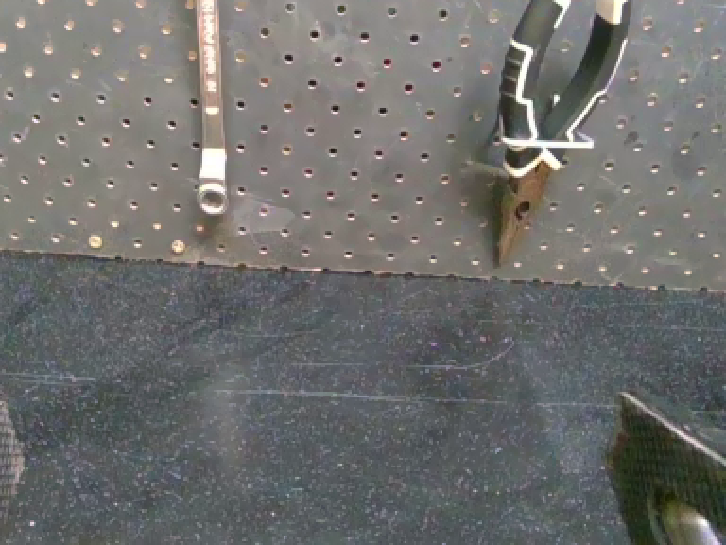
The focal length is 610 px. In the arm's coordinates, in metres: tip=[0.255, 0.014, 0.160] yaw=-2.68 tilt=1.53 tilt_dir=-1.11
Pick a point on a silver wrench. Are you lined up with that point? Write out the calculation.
Silver wrench: pixel (208, 46)
Where the gripper would land if it went straight down: below the image
Gap right in the image ≈ -0.060 m
Gap up in the image ≈ 0.240 m
Image right, in the arm's axes = (cos(yaw), sin(yaw)) = (cos(-2.68), sin(-2.68)) = (-0.895, -0.445)
Image up, in the arm's axes = (-sin(yaw), cos(yaw)) = (0.445, -0.895)
Move = gap right * image right + gap up * image up = -0.060 * (-0.895, -0.445) + 0.240 * (0.445, -0.895) = (0.160, -0.188) m
New position = tip + move = (0.255, 0.014) + (0.160, -0.188) = (0.415, -0.174) m
Distance to move = sqrt(0.160^2 + (-0.188)^2) = 0.247 m
Lined up (within 0.02 m)? 0.247 >= 0.02, so no
